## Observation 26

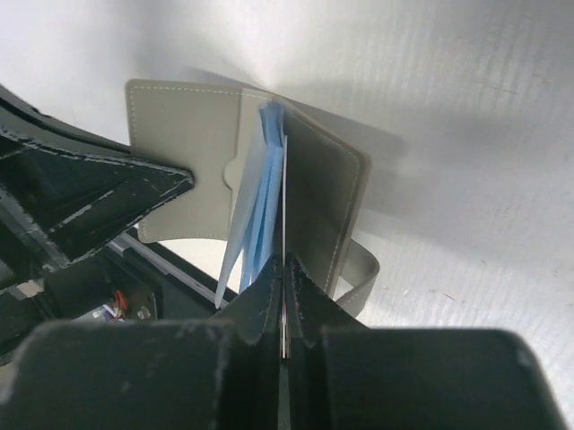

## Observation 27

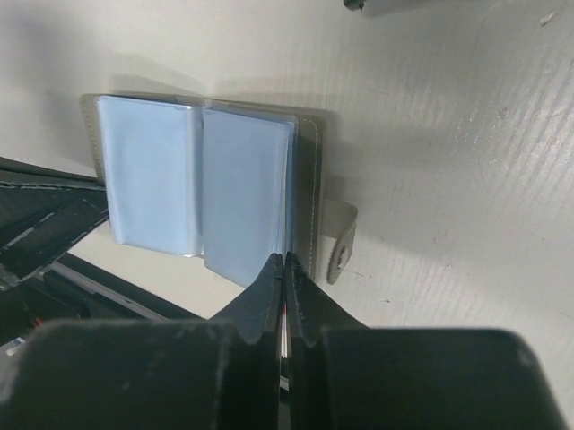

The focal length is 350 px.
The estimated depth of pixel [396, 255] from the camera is 17.6 cm.
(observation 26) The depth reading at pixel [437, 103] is 14.0 cm.
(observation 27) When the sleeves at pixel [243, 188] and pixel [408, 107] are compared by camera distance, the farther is the sleeves at pixel [243, 188].
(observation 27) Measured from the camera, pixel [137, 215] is 22.2 cm away.
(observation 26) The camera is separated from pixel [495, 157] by 13.4 cm.
